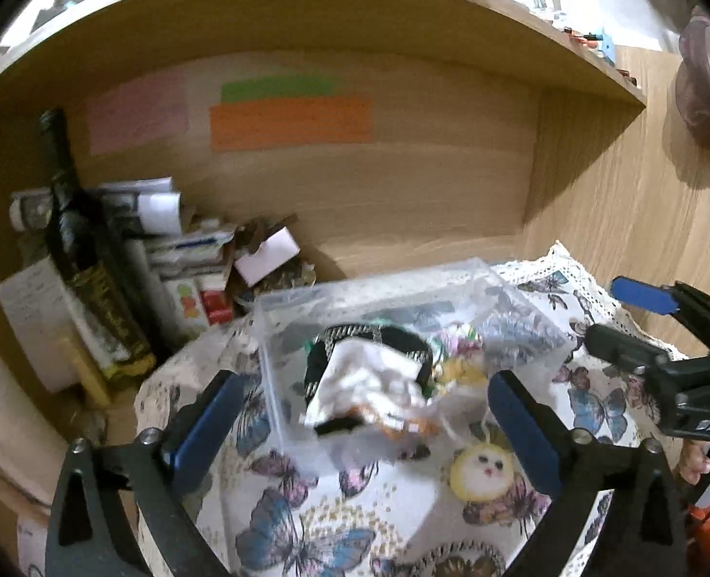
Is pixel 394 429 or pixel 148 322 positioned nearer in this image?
pixel 394 429

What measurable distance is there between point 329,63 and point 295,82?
4.8 cm

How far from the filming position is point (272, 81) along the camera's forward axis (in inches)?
11.07

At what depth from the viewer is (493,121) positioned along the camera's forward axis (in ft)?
1.252

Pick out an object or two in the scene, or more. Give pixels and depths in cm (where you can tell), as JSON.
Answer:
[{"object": "yellow face toy", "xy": [479, 472], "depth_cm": 19.2}, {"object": "clear plastic box", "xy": [525, 314]}, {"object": "dark bottle", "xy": [85, 266]}, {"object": "butterfly cloth", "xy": [317, 523], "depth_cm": 16.1}, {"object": "white cloth", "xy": [366, 382], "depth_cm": 17.9}]

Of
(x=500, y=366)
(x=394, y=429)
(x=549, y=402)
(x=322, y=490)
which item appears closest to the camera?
(x=394, y=429)

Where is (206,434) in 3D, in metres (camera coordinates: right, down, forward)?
(-0.046, 0.044, 0.075)

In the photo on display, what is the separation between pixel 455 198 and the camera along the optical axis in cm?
44.2

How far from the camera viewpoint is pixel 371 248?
1.468 feet

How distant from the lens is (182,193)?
12.57 inches

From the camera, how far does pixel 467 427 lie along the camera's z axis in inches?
9.08

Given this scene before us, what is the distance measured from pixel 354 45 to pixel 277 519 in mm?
463

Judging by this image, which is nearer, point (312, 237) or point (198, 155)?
point (198, 155)

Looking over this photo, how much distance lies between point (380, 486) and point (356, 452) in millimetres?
43

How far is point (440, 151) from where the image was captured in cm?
39.2

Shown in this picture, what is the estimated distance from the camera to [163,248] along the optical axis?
0.242m

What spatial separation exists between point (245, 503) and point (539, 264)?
522 millimetres

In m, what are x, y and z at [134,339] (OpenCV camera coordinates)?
(-0.192, 0.044, 0.203)
